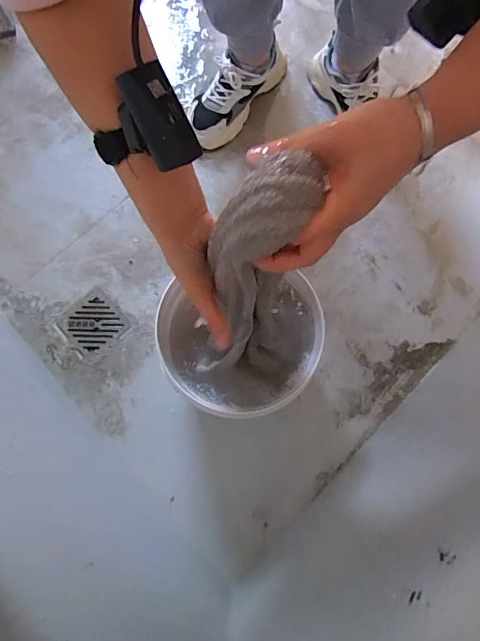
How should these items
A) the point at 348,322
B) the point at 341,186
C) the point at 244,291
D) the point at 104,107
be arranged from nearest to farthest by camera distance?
the point at 341,186, the point at 104,107, the point at 244,291, the point at 348,322

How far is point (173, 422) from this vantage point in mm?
694

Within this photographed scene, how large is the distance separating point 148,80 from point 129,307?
0.490 meters

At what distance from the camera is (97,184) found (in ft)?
2.503

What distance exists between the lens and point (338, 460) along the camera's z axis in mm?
683

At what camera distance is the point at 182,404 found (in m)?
0.699

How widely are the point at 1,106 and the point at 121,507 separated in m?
0.782

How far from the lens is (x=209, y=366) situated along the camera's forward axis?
0.562 meters

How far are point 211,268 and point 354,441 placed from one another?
0.432 m

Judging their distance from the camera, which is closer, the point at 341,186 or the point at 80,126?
the point at 341,186

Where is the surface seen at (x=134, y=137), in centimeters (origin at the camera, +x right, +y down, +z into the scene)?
(-7.8, -13.4, 30.3)

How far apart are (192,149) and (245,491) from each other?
549 millimetres

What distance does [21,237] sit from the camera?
2.481 ft

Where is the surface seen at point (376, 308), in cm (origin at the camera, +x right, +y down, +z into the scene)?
(23.6, -2.2, 73.9)

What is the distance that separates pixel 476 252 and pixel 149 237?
0.587 metres

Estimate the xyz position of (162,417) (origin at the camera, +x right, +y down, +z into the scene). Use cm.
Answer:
(-12.6, 15.6, 69.3)

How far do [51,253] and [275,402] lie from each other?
0.493 metres

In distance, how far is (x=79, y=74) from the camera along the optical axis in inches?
11.56

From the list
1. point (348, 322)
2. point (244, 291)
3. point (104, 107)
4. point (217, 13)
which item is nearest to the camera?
point (104, 107)

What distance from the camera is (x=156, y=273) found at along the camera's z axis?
0.738m

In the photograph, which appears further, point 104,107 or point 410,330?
point 410,330

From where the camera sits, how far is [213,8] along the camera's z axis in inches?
23.43

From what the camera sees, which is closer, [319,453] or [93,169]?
[319,453]
